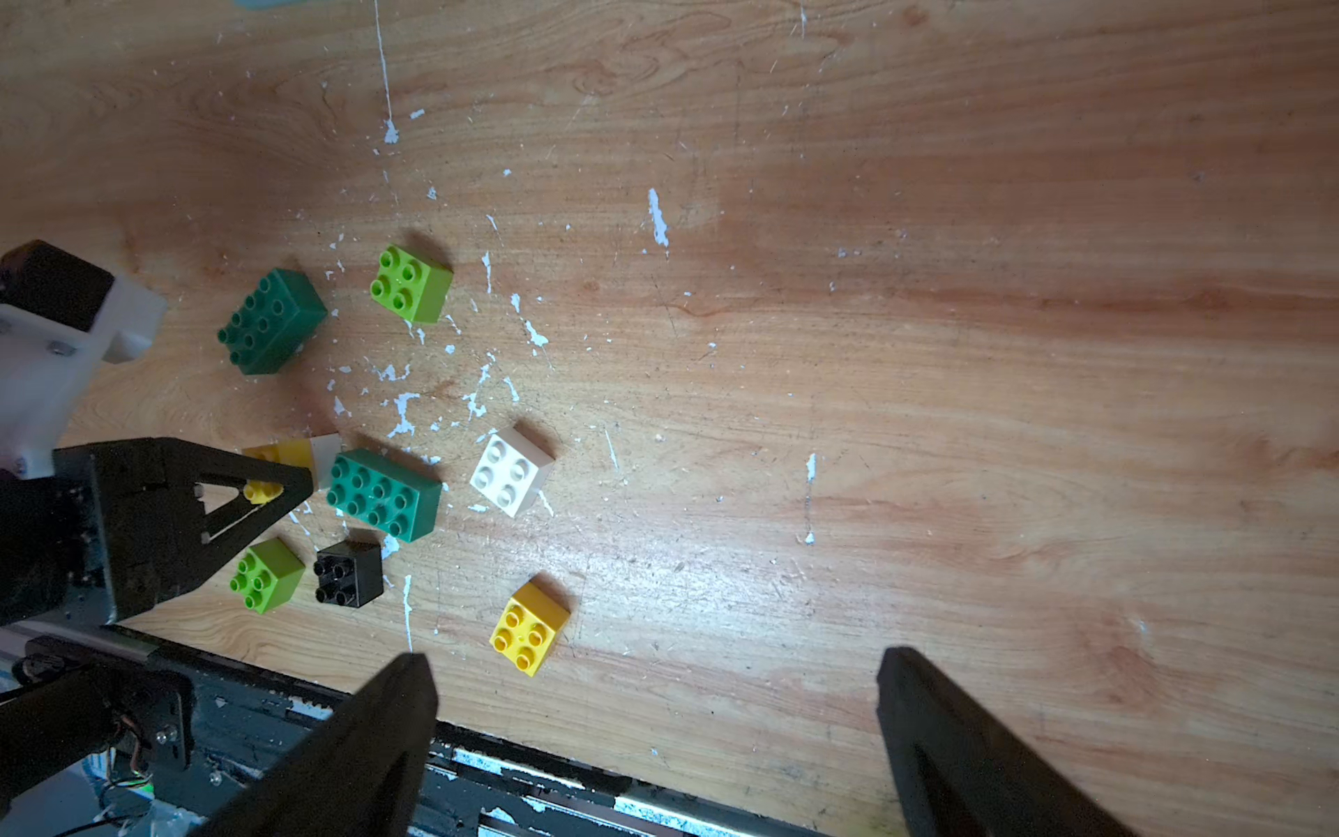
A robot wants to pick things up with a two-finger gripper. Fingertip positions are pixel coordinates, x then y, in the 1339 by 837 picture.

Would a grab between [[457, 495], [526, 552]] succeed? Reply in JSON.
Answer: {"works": false, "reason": "misses"}

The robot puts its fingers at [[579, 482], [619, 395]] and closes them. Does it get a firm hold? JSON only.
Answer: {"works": false, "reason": "misses"}

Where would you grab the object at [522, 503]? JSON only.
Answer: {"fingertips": [[483, 440], [554, 501]]}

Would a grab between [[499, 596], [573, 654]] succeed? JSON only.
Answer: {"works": true}

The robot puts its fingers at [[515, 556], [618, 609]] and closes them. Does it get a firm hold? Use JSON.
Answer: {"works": false, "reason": "misses"}

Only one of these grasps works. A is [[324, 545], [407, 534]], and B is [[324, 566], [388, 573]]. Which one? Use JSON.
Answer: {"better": "B", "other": "blocked"}

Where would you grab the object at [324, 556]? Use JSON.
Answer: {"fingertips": [[318, 515], [390, 633]]}

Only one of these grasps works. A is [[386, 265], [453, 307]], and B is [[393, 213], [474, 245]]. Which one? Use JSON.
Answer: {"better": "A", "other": "misses"}

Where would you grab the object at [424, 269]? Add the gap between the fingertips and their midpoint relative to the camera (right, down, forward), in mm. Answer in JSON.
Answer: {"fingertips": [[391, 338], [451, 229]], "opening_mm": 73, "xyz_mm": [-137, -67, 274]}

